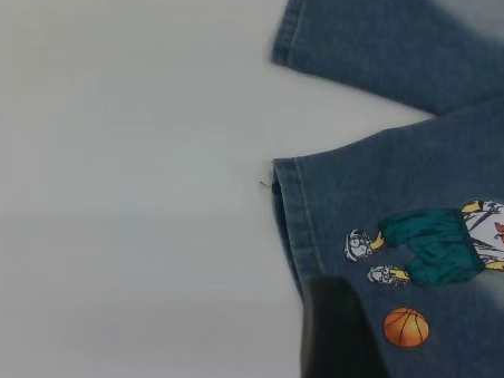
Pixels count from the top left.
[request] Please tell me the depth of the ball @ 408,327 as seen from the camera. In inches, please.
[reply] 17.4 in
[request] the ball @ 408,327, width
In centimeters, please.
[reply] 2.8 cm
